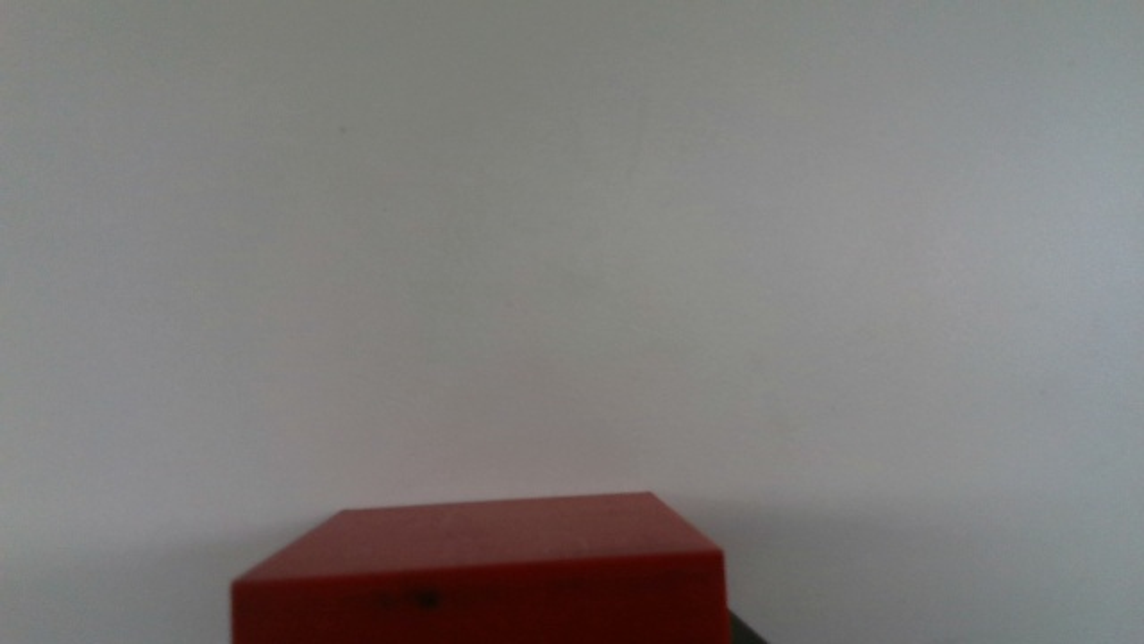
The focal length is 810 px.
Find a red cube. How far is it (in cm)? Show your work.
Position in the image: (478, 573)
Edges: (252, 567), (724, 567)
Size in pixels = 724 − 252 = 472 px
True size ≈ 4.9 cm
Depth = focal length × true size / size in pixels = 810 × 4.9 / 472 = 8.4 cm
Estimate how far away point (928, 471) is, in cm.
11.2
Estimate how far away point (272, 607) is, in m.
0.078
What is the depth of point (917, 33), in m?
0.118
